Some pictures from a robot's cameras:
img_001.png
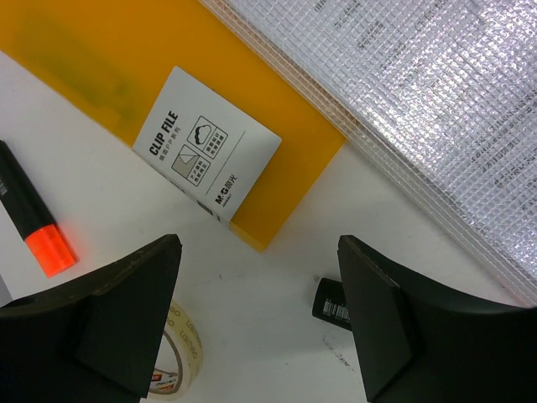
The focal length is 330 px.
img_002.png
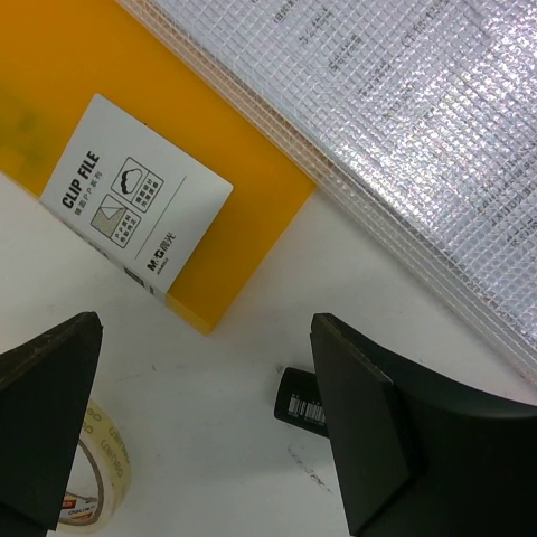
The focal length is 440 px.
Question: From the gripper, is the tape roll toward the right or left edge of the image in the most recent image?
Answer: Left.

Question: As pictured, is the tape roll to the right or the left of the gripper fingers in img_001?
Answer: Left.

